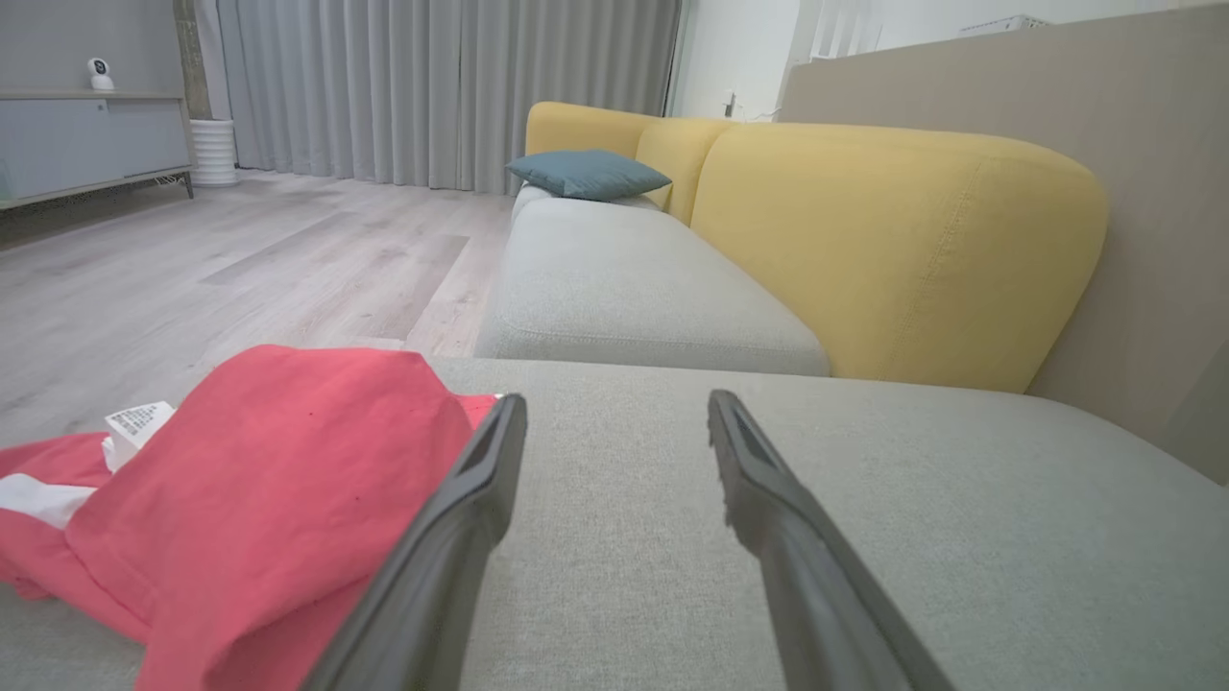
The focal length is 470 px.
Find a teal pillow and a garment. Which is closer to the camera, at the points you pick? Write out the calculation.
Teal pillow: at (586, 173), depth ≈ 169.2 cm
Garment: at (251, 480), depth ≈ 19.4 cm
Compare the depths: 19.4 < 169.2
Closer: garment
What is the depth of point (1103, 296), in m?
0.683
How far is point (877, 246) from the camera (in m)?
0.734
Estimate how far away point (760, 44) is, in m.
1.919
